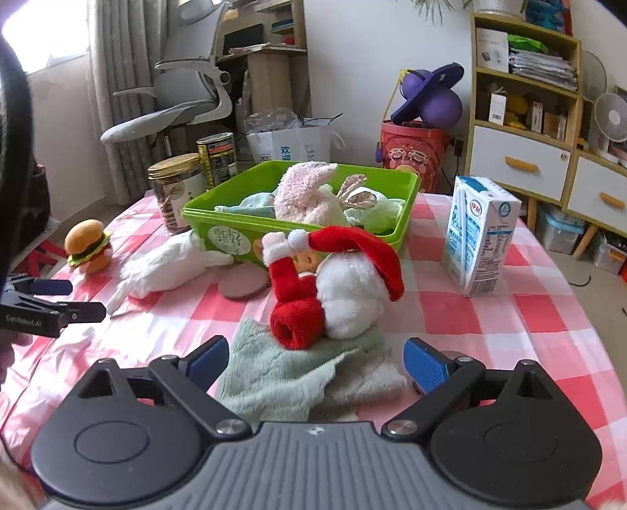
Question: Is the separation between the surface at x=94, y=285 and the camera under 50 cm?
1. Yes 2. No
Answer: 1. Yes

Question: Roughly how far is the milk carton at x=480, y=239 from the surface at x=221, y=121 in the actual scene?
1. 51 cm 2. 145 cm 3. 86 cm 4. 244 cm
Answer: 2. 145 cm

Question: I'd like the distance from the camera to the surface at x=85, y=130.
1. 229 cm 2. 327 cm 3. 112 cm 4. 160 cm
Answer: 3. 112 cm

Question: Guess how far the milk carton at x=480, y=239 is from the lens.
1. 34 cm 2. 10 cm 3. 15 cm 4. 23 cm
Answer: 4. 23 cm

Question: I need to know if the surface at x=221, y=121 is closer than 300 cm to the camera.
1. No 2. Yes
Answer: 2. Yes

